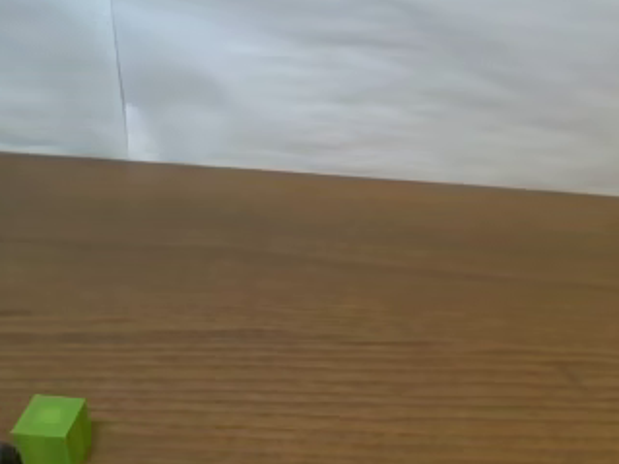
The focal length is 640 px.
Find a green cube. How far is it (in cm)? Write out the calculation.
Location: (53, 426)
Opposite edges: (12, 431), (89, 438)
Apparent span = √((89 − 12)² + (438 − 431)²) = 77 px
Actual span ≈ 3.6 cm
Distance = focal length × actual span / apparent span = 640 × 3.6 / 77 = 29.9 cm
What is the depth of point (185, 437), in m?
0.34
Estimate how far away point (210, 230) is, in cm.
52.9
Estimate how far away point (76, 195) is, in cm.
57.1
